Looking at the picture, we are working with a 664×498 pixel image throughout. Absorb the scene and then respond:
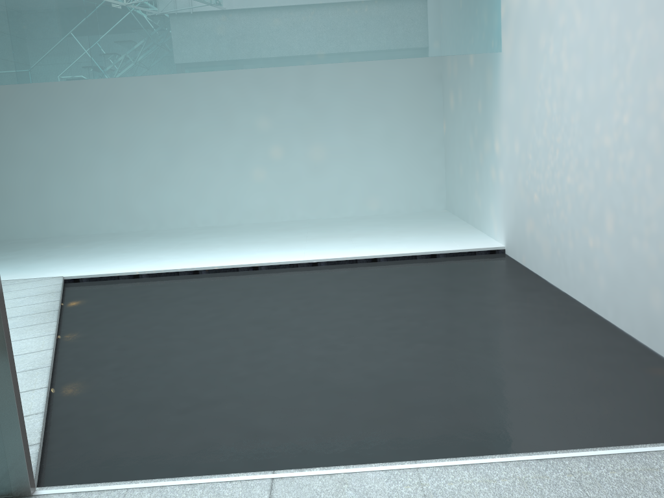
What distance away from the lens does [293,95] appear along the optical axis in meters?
6.82

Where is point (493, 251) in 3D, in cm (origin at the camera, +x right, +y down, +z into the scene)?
(136, 19, 482)

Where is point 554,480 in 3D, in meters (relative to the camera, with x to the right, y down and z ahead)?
(0.65, 0.73, 1.66)

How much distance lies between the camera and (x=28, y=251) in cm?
613

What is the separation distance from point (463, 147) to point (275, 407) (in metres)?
4.30

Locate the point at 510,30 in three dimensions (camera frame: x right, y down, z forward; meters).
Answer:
(1.34, -1.49, 4.32)

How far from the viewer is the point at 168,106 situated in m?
6.81

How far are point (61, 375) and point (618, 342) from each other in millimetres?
2733

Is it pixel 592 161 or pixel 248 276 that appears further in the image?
pixel 248 276

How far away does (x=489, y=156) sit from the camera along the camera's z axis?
5.08 m

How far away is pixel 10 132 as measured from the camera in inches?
269

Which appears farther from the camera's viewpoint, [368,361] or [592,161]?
[592,161]

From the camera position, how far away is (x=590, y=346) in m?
2.76

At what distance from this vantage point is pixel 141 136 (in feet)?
22.5

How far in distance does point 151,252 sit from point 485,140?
3330 millimetres

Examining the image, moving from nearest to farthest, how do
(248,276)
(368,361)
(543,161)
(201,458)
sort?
(201,458) → (368,361) → (543,161) → (248,276)

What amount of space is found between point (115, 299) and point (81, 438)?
210 centimetres

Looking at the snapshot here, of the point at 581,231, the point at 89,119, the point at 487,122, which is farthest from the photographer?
the point at 89,119

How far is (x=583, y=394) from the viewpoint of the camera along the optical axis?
90.1 inches

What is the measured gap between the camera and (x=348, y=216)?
7.07 m

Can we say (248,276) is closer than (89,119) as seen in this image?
Yes

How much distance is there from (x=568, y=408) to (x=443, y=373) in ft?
1.83

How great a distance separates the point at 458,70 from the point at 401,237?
76.1 inches
